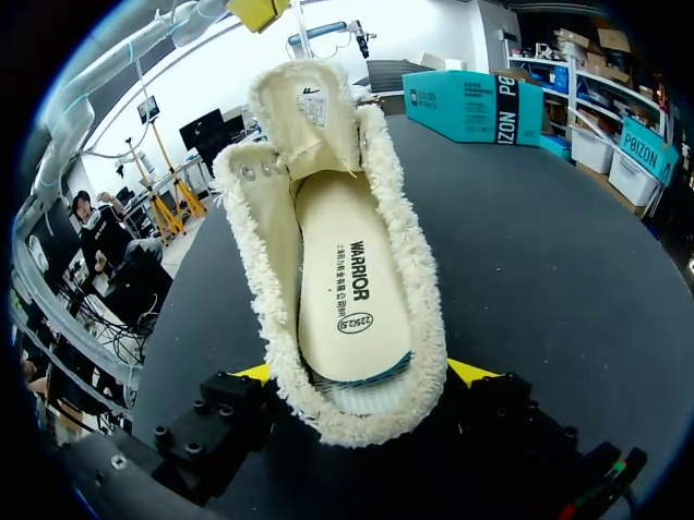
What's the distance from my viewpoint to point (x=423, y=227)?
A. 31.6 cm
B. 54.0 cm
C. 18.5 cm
C
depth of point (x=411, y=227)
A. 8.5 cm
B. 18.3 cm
A
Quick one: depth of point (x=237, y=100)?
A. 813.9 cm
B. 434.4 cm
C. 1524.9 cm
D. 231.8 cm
D
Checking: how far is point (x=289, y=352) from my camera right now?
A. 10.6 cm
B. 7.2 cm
B
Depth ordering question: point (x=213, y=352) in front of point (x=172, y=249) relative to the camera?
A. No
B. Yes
B
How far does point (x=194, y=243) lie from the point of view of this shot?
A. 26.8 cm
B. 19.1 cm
A
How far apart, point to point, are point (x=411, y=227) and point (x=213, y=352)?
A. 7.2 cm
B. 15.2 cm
B
